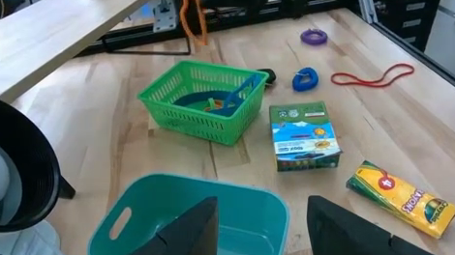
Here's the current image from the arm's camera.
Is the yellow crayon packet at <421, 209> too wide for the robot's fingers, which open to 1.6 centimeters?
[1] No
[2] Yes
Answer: 2
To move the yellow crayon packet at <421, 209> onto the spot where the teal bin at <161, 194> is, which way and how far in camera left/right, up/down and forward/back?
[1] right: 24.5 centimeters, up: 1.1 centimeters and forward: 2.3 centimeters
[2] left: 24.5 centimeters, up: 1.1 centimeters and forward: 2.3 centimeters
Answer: 2
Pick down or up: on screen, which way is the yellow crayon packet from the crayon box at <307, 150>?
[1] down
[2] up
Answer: 1
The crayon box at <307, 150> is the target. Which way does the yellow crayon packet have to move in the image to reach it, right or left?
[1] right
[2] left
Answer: 2
